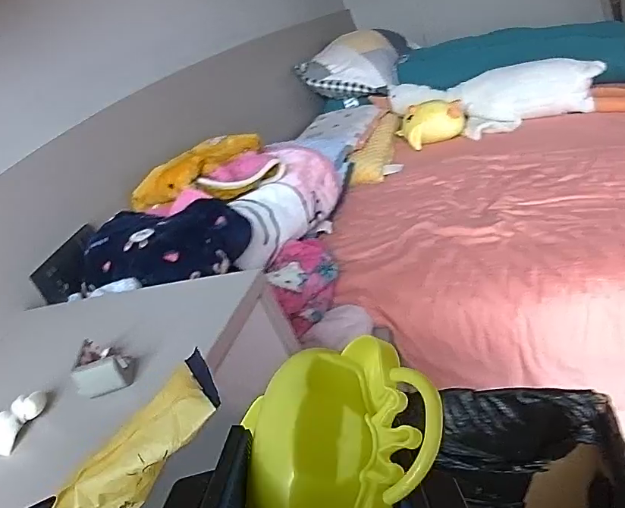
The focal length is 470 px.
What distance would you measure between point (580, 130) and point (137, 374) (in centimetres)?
128.9

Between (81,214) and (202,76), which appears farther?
(202,76)

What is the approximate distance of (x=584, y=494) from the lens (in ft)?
1.119

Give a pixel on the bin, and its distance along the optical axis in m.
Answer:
(563, 440), 0.303 m

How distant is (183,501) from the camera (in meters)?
0.081

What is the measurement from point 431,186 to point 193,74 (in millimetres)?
698

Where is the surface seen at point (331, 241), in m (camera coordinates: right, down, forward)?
(0.043, -0.028, 1.042)

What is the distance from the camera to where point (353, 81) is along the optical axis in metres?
1.738

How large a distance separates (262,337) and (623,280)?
0.603m

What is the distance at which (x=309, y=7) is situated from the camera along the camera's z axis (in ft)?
6.579

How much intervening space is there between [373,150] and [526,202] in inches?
22.21

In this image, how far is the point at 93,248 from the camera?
2.425ft

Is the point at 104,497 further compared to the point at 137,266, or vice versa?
the point at 137,266

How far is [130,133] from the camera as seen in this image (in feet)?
3.146

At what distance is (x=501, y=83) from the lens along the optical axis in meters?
1.342

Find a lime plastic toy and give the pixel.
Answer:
(335, 455)

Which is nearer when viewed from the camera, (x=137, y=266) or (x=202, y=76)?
(x=137, y=266)

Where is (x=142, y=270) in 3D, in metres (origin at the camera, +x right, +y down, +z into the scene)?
(-0.249, 0.019, 0.653)

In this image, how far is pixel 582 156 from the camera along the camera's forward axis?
1.028 metres
